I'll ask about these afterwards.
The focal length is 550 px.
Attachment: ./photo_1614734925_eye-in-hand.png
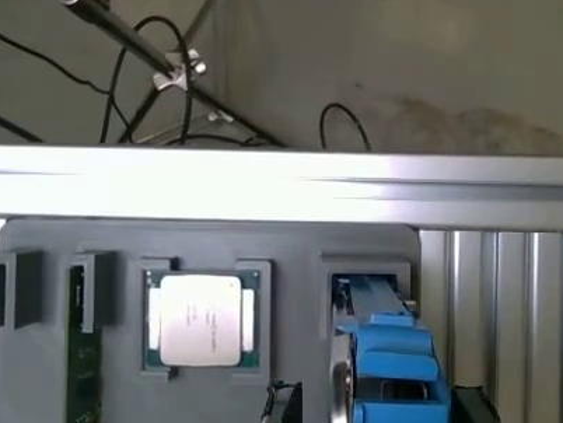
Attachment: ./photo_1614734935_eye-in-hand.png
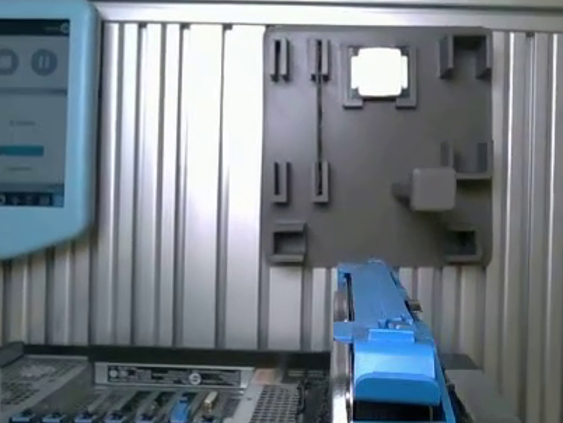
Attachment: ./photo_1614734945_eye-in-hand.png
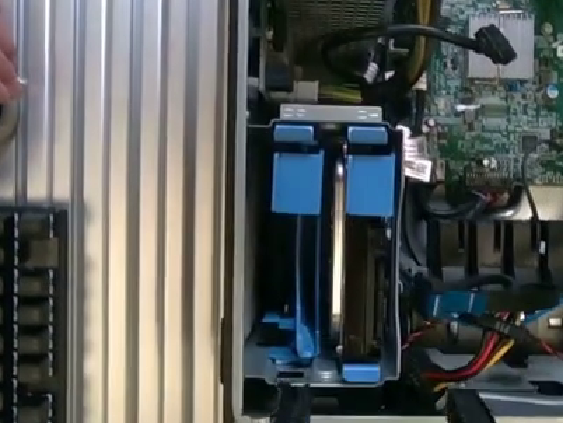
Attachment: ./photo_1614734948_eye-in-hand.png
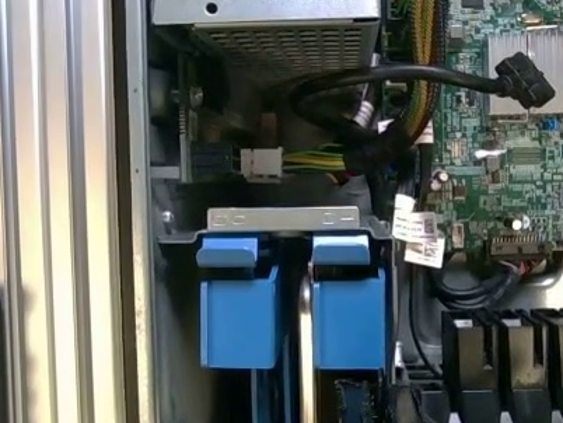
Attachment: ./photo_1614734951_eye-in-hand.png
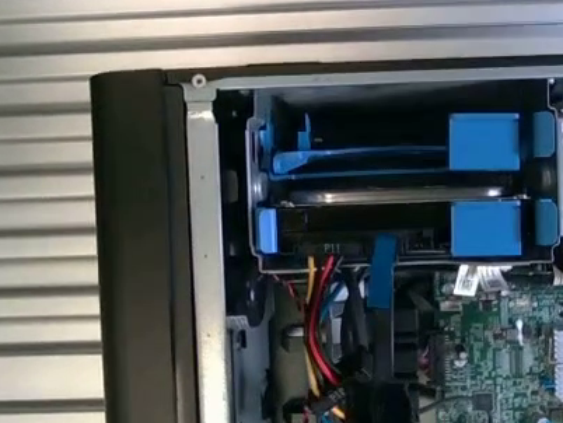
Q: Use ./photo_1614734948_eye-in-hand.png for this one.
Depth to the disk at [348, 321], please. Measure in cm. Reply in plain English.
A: I'd say 16.1 cm.
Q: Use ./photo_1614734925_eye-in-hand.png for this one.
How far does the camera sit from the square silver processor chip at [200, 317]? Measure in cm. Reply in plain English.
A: Maybe 26.1 cm.
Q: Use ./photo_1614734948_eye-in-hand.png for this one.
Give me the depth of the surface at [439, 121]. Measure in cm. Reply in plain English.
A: The surface at [439, 121] sits about 28.8 cm away.
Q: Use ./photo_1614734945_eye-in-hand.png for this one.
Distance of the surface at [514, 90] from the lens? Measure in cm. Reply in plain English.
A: Its depth is about 36.0 cm.
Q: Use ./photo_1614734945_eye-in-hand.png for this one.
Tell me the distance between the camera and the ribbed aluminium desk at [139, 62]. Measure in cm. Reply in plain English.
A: It's roughly 40.5 cm from the lens.
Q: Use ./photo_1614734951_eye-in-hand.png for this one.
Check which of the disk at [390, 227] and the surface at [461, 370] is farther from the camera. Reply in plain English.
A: The surface at [461, 370] is farther.
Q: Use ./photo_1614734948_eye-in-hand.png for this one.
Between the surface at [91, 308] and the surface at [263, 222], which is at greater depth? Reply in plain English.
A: The surface at [91, 308] is further.
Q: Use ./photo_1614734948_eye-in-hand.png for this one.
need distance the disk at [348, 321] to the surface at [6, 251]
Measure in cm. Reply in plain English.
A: About 26.0 cm.
